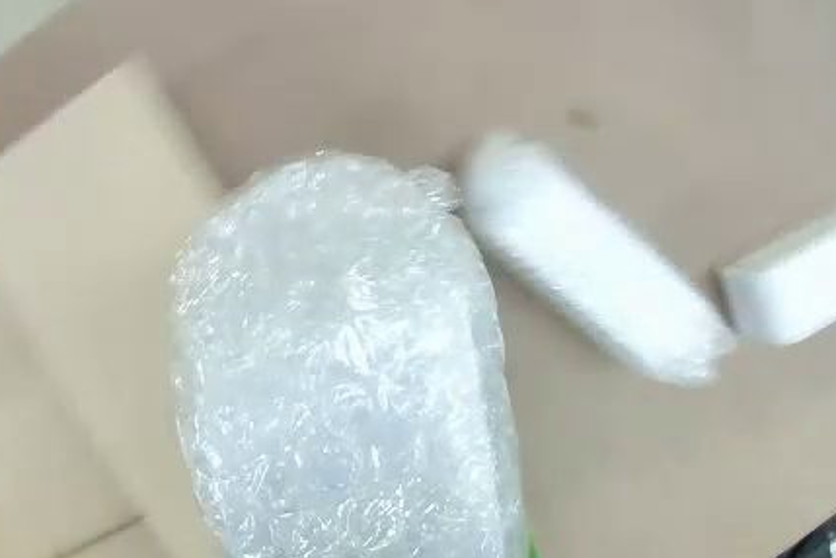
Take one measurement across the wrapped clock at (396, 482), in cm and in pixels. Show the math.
Real span ≈ 5.3 cm
Endpoints: (202, 509), (517, 466)
Span in the image = √((517 − 202)² + (509 − 466)²) = 318 px
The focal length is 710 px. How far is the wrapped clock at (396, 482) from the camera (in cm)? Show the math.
Distance = focal length × real span ÷ span in the image = 710 × 5.3 ÷ 318 = 11.8 cm
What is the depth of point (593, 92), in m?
0.403
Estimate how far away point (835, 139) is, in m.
0.403
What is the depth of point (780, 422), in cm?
44.7
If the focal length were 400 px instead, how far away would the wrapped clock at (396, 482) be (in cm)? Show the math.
Distance = focal length × real span ÷ span in the image = 400 × 5.3 ÷ 318 = 6.7 cm
